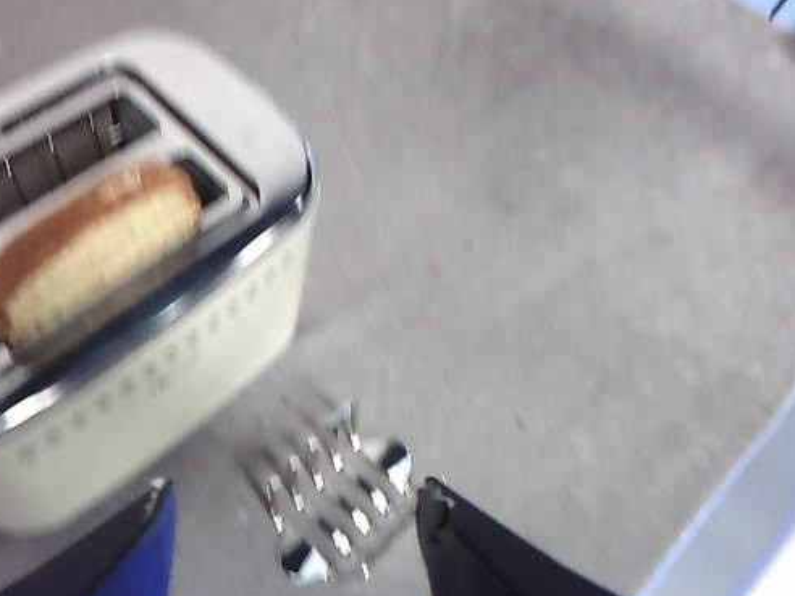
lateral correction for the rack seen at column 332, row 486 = Right
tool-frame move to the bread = 8.8 cm to the left, then 0.5 cm up, then 18.9 cm forward
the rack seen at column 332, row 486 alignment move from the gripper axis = 2.3 cm to the right, then 18.3 cm down
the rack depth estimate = 49.1 cm
